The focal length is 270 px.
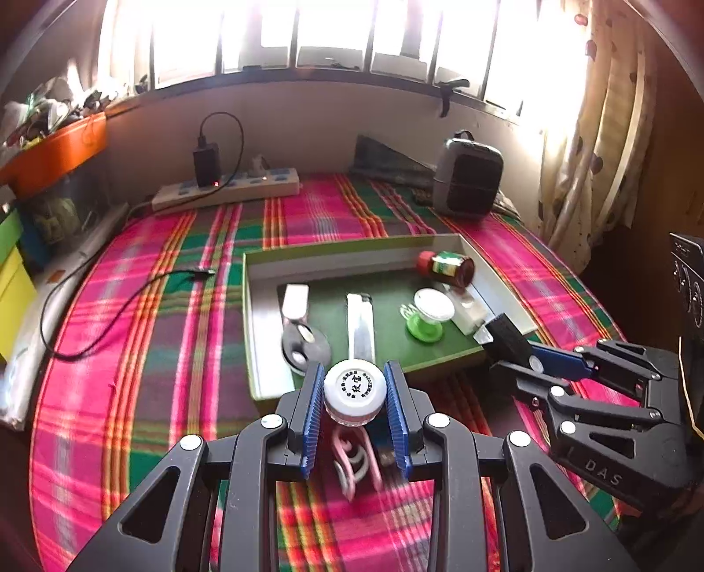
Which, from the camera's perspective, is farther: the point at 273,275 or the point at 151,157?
the point at 151,157

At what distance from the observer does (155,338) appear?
0.643ft

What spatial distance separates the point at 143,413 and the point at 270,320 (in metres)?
0.135

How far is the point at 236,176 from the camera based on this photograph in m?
0.400

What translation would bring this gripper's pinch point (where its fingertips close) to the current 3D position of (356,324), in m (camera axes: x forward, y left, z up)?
(0.087, -0.004, 0.014)

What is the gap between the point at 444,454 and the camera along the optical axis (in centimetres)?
6.3

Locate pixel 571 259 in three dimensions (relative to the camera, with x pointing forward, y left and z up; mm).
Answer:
(506, -547, 99)

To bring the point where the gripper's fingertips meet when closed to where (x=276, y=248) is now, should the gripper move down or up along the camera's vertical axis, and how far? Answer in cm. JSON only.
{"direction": "up", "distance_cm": 8.2}

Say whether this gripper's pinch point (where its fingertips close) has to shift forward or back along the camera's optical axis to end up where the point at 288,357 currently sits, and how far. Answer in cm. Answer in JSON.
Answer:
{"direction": "forward", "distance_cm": 4.2}

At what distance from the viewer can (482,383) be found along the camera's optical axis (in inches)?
7.86

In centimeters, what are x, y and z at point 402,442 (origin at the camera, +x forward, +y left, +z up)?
(7.1, -1.5, -4.2)

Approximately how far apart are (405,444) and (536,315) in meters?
0.282

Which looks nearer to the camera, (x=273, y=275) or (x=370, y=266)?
(x=273, y=275)

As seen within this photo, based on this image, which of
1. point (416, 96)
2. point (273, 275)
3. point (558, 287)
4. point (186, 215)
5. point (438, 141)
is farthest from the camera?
point (438, 141)

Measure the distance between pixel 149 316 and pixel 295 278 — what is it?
0.156 meters

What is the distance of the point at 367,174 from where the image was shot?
496 mm

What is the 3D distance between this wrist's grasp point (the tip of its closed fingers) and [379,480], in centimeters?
7.3

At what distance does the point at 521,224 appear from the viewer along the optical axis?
45.9cm

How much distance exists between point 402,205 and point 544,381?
1.203 feet

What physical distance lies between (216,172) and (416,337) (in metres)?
0.390

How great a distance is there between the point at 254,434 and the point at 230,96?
52.2 centimetres

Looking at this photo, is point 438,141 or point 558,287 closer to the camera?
point 558,287

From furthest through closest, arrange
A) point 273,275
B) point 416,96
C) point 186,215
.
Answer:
point 416,96 > point 186,215 > point 273,275

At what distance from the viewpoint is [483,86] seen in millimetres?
417

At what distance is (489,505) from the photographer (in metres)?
0.126

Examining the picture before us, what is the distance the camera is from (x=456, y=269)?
231 millimetres

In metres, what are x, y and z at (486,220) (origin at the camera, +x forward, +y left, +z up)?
(0.437, -0.246, 0.144)
